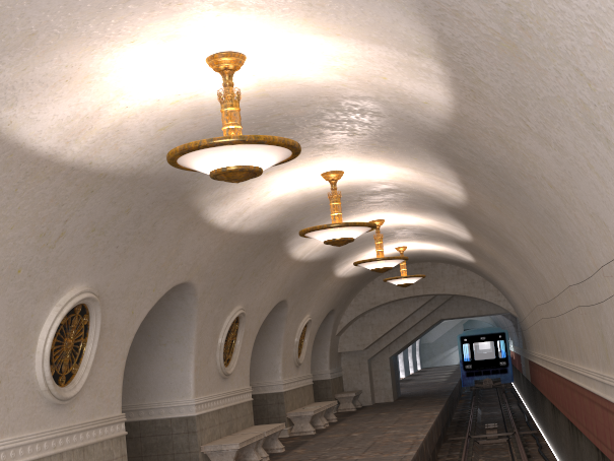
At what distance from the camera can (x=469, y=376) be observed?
1472 inches

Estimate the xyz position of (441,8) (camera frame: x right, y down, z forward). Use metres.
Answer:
(0.73, -1.20, 4.93)

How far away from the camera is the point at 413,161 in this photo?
411 inches

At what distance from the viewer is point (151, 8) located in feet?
19.3

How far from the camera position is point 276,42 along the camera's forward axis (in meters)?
6.62

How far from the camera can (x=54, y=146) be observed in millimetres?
7247

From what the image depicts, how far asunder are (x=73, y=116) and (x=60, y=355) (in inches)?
127

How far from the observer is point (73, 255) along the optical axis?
8875 millimetres

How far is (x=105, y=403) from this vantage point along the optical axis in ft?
34.2

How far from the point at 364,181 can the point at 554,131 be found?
6858 millimetres

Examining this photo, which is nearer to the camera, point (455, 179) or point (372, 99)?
point (372, 99)

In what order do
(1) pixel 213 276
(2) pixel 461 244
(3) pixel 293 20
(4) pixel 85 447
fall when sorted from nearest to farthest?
(3) pixel 293 20
(4) pixel 85 447
(1) pixel 213 276
(2) pixel 461 244

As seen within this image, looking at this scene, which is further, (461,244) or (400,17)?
(461,244)

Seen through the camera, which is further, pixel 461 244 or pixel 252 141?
pixel 461 244

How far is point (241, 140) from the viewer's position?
251 inches

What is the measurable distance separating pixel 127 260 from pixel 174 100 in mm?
3002

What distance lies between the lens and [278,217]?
13.3 metres

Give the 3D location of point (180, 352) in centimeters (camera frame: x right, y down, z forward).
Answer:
(-191, 185, 1359)

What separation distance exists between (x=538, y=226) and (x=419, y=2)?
185 inches

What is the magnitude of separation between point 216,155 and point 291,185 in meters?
5.36

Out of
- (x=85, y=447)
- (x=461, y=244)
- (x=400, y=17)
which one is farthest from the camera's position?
(x=461, y=244)

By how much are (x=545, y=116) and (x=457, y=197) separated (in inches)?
256

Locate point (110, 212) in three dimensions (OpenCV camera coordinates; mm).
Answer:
(-1931, -169, 8973)
